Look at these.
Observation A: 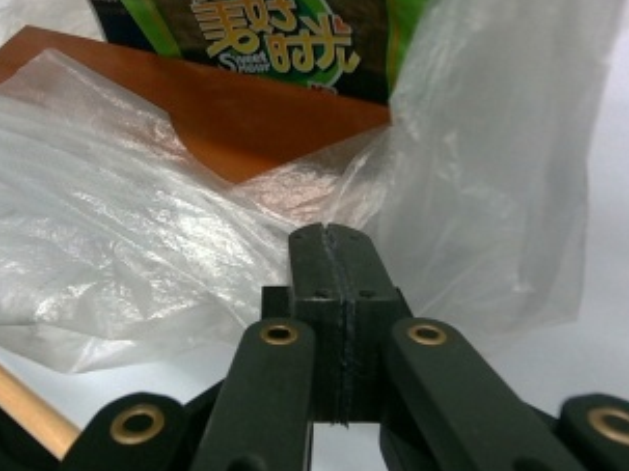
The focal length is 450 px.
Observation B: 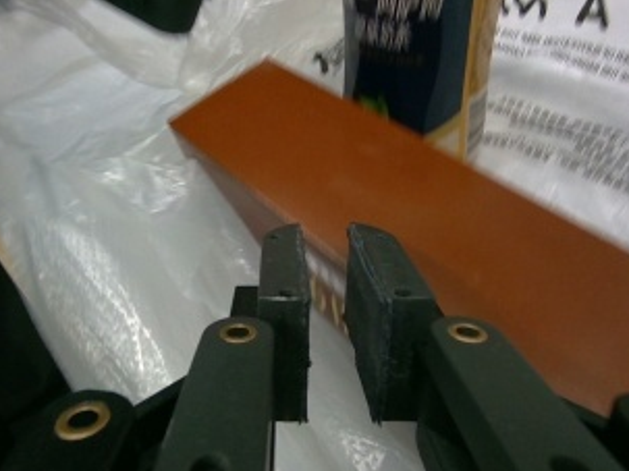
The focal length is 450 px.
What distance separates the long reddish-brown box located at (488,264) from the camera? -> The depth is 9.3 centimetres.
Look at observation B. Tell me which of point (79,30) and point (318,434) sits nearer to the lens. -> Point (318,434) is closer to the camera.
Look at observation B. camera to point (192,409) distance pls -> Depth: 5.3 centimetres.
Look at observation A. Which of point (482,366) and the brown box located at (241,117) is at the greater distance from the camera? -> The brown box located at (241,117), it's more distant.
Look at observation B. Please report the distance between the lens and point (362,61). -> It's 15.9 centimetres away.
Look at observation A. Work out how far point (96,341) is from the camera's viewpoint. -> Looks like 14.4 centimetres.
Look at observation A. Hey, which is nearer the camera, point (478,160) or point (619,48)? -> Point (478,160), it seems.
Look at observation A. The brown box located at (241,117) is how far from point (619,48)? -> I'd say 18.0 centimetres.
